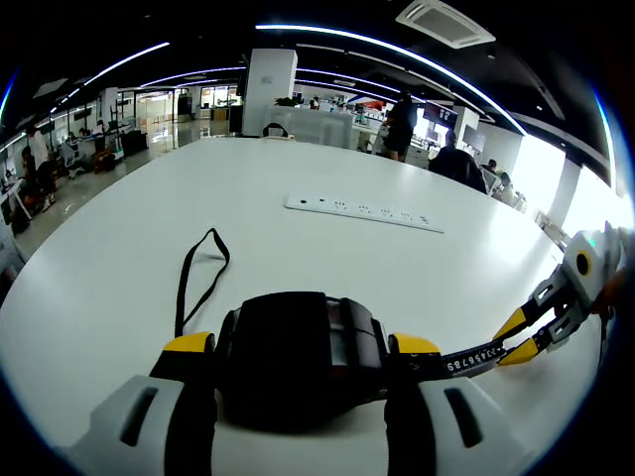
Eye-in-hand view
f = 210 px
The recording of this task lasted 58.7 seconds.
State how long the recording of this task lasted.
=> The recording lasted 58.7 seconds.
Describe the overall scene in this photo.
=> A wide-angle view shows a large white table in an open office, with gripper jaws holding a dark object in the foreground. Another gripper reaches in from the right. People and desks are visible in the background beneath a dark ceiling with bright strip lights.
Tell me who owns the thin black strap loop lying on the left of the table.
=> The photo doesn't show who owns the strap, so I can't tell.
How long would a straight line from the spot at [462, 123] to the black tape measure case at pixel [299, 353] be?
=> 6.61 m
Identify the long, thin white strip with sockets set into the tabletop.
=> It is a power strip with several outlets.
